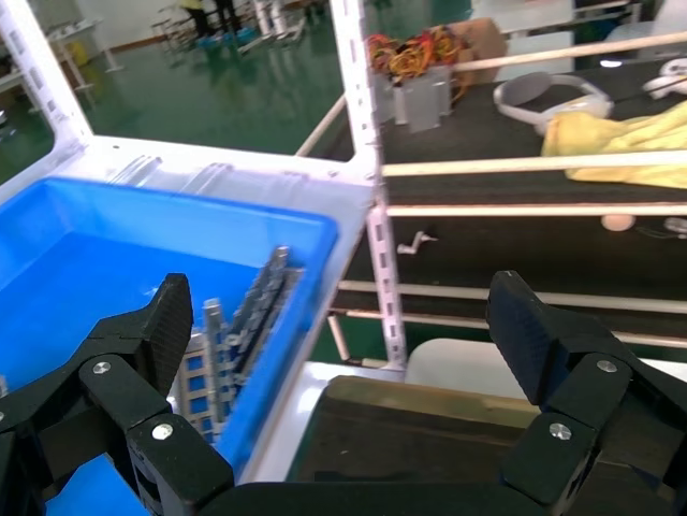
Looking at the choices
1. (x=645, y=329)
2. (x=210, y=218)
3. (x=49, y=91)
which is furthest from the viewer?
(x=645, y=329)

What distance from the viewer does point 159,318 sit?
12.6 centimetres

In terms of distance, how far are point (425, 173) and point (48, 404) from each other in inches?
45.03

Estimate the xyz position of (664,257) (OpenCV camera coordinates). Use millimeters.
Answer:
(903, -1, 1373)

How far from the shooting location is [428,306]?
1.352m

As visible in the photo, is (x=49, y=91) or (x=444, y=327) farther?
(x=444, y=327)

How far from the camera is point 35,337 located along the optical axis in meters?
0.459

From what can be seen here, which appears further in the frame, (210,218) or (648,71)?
(648,71)

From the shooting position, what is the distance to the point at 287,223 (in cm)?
47.7

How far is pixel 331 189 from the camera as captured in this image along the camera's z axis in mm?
643

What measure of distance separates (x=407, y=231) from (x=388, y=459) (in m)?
1.060

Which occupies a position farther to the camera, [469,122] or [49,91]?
[469,122]

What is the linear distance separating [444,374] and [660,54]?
4.730 ft

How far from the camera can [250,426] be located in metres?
0.317

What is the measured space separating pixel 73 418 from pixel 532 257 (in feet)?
4.811

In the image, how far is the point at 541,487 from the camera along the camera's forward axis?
75 mm

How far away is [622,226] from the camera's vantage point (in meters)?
1.491

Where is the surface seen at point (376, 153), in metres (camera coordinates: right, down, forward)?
(0.041, -0.136, 0.612)

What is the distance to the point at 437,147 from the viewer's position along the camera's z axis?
4.491 feet

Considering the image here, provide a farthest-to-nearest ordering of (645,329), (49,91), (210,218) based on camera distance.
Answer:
(645,329) > (49,91) > (210,218)

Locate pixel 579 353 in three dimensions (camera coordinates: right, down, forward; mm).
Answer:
(57, 23, 116)

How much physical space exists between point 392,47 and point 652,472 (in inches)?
63.82

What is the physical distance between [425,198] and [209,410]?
87.1 centimetres
